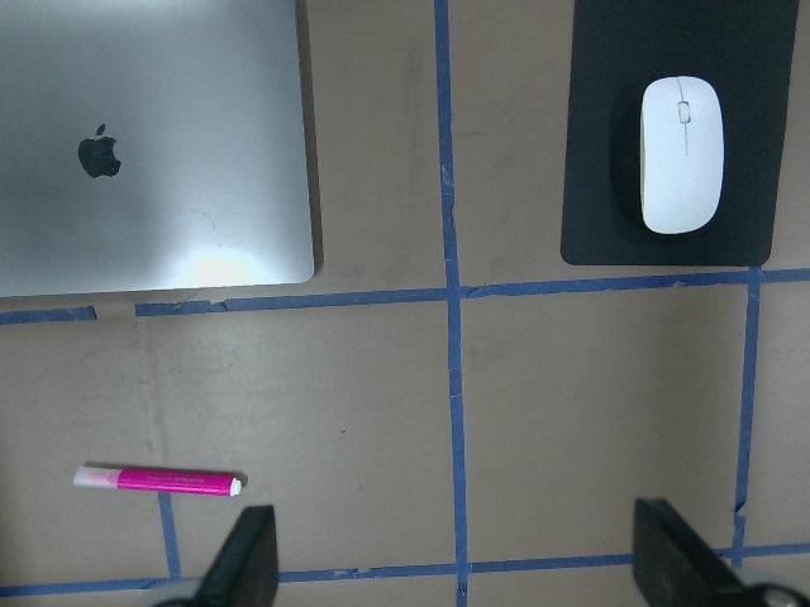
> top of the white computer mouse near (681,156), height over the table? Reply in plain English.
It reaches 1 inch.
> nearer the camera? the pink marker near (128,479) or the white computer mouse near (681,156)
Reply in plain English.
It looks like the white computer mouse is nearer.
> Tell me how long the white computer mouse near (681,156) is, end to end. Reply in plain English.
About 4 inches.
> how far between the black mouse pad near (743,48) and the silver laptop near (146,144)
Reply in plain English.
~18 inches
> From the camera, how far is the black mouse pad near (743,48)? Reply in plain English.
The camera is 17 inches from the black mouse pad near (743,48).
